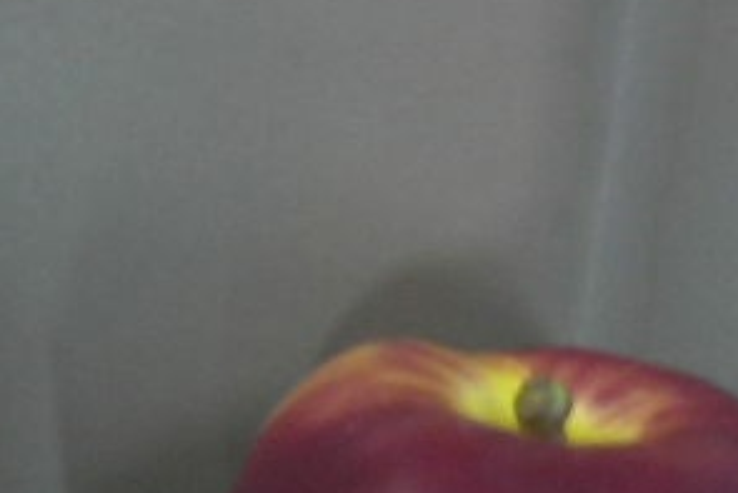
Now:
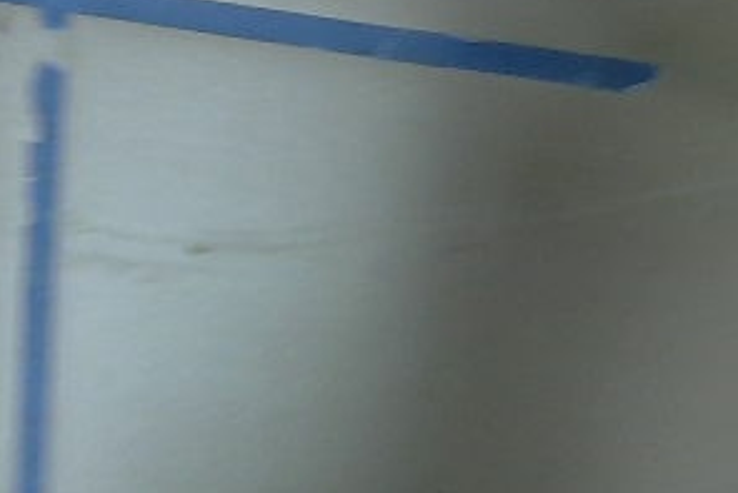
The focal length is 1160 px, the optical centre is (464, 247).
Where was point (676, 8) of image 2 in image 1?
[200, 409]
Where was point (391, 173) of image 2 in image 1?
out of view
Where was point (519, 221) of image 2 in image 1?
out of view
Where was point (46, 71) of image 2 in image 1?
out of view
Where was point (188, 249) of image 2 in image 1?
out of view
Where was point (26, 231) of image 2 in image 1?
out of view
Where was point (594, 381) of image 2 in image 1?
out of view
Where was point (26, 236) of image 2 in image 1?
out of view
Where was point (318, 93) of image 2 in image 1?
out of view
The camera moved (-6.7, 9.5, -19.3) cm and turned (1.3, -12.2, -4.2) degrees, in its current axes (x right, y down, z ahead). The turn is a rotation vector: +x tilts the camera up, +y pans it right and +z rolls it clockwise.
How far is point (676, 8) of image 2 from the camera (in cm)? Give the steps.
Match in image 1: (200, 409)
Lens distortion: small
Corrected for the turn = (200, 409) rotated by (-1.3, 12.2, 4.2) degrees = (439, 421)
Parallax in y = 421 - 8 = 413 px
Pixels from centre = 421 - 247 = 174 px
Depth = (focal length × move down - pixels from centre × move ahead) / parallax = (1160 × 9.5 - 174 × (-19.3)) / 413 = (11020 - (-3358.2)) / 413 = 14378.2 / 413 = 34.8 cm
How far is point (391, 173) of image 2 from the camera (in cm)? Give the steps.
Match in image 1: out of view, so can't triangulate
Depth ≈ 36.2 cm
